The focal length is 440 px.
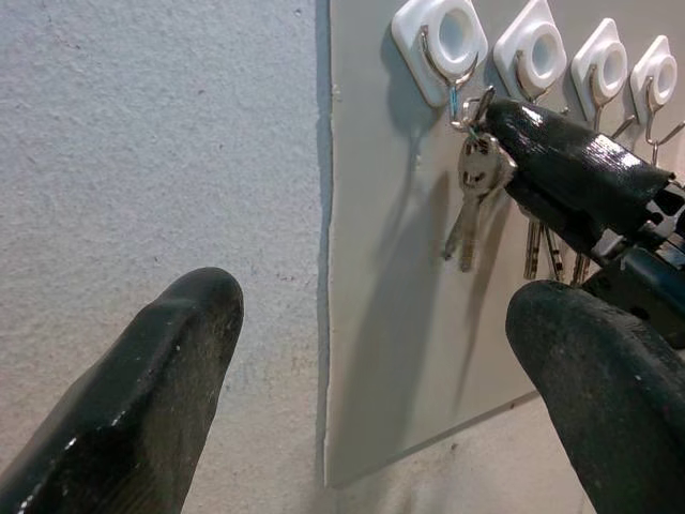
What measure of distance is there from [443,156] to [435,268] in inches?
2.00

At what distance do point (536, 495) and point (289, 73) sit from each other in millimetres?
343

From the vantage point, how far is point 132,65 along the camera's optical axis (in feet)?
0.40

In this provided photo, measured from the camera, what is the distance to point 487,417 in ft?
0.87

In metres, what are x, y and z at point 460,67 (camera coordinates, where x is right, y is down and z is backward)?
(0.047, -0.077, -0.177)

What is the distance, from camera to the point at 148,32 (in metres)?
0.12

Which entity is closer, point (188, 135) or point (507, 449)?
point (188, 135)

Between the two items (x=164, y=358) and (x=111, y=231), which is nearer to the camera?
(x=164, y=358)

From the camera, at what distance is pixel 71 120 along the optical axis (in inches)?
4.64

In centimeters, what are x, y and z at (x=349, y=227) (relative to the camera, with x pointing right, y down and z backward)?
(0.1, -1.1, -17.4)

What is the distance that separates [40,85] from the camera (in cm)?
11.3

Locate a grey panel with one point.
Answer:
(407, 322)

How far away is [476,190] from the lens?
0.612 ft

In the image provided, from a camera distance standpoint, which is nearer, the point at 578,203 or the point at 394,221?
the point at 578,203

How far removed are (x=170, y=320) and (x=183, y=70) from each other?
0.09 meters

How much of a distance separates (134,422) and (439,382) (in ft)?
0.64

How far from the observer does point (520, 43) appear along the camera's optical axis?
7.55 inches

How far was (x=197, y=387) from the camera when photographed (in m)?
0.08
